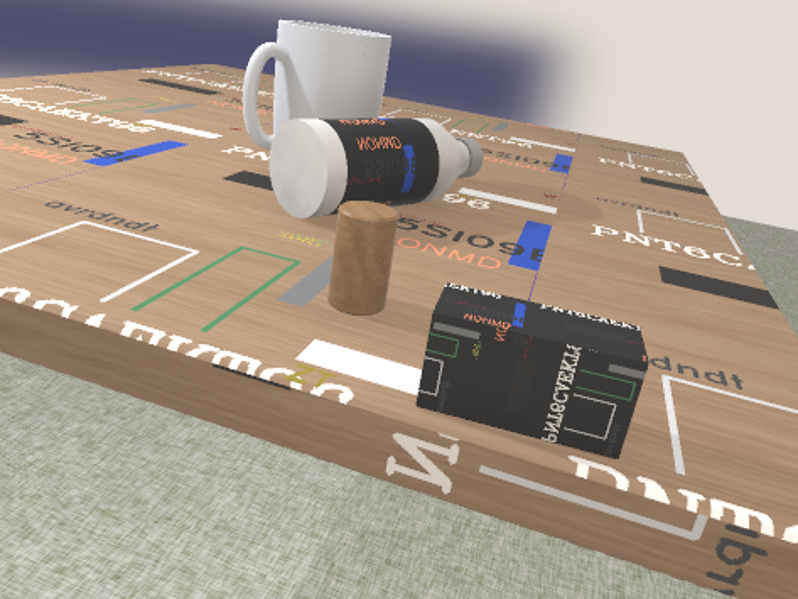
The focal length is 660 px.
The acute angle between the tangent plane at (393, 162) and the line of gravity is 17°.
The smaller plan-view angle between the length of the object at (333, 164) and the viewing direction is 43°.
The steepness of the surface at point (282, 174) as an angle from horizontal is 90°.
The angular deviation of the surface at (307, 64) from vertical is 1°.
